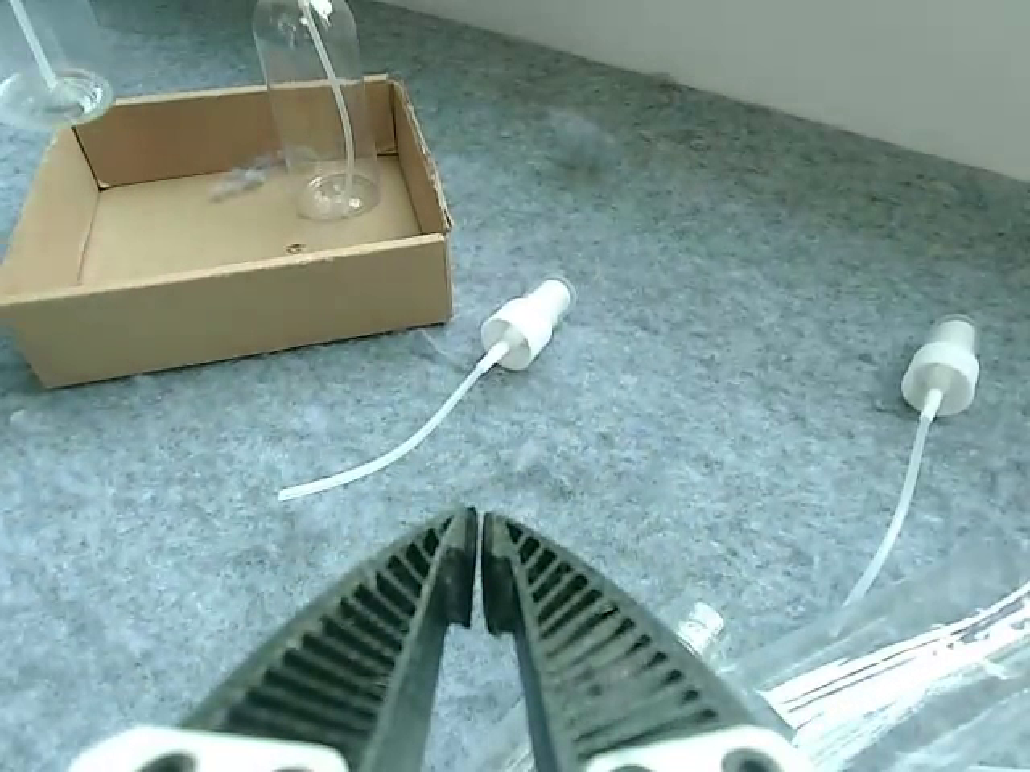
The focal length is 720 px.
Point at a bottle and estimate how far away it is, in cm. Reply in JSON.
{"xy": [306, 39], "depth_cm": 29.3}
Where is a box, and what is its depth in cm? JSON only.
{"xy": [123, 258], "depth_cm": 32.0}
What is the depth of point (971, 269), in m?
0.327
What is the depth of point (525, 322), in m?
0.266
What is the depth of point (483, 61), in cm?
47.9
